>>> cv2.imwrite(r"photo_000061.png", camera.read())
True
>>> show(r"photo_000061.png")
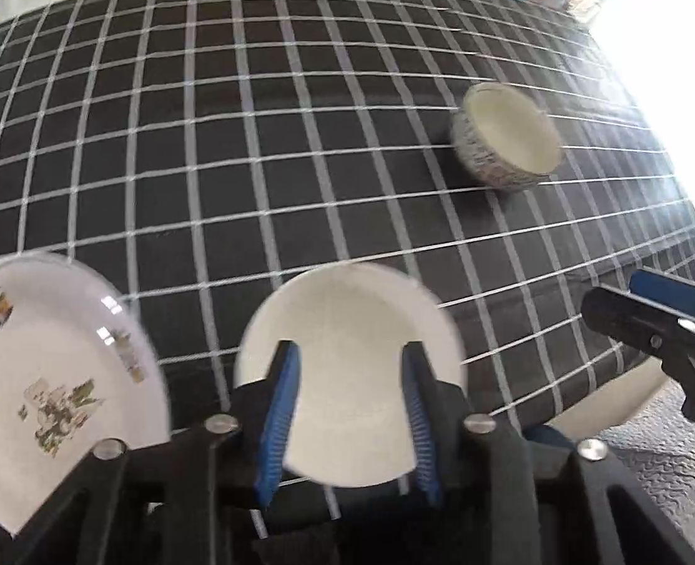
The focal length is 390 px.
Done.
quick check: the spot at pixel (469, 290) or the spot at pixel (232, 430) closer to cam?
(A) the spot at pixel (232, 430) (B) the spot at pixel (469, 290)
A
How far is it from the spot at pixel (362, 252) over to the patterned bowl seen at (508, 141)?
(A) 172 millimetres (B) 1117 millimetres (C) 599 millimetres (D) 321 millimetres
A
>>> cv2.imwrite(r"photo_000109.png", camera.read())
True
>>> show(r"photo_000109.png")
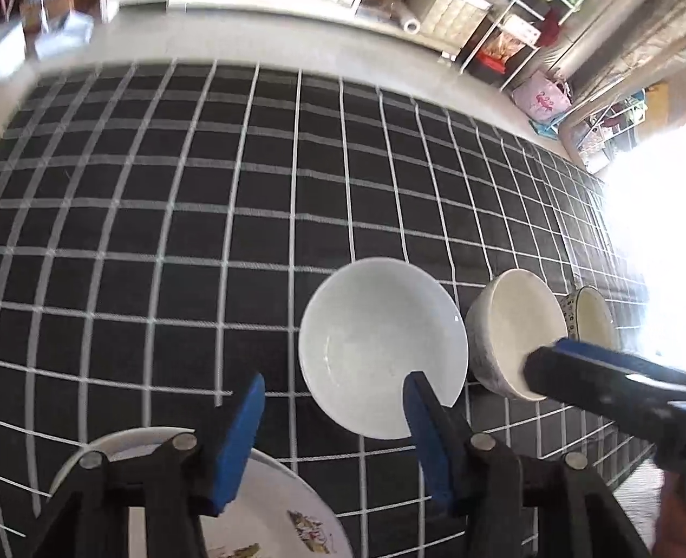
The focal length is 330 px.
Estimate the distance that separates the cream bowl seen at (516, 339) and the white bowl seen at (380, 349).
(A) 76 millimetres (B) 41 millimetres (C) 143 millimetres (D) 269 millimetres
C
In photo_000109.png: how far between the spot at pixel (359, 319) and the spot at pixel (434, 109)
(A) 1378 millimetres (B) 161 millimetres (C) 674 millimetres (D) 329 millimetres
D
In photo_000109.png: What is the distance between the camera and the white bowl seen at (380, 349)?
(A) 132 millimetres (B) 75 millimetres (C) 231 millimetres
C
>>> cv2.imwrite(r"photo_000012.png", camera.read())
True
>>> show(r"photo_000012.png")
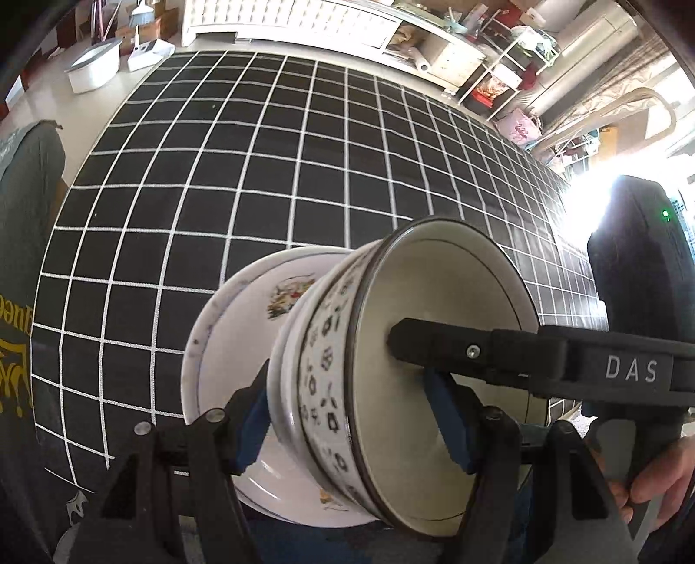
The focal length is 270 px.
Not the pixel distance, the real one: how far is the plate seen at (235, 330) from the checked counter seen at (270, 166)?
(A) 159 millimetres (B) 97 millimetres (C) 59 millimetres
A
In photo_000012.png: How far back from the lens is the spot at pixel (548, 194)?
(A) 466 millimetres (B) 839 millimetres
A
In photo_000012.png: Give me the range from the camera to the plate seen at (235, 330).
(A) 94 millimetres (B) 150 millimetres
B
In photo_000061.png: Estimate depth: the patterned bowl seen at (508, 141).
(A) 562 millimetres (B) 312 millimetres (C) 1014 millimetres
B
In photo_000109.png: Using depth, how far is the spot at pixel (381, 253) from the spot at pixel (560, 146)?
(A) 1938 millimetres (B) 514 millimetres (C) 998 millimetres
A
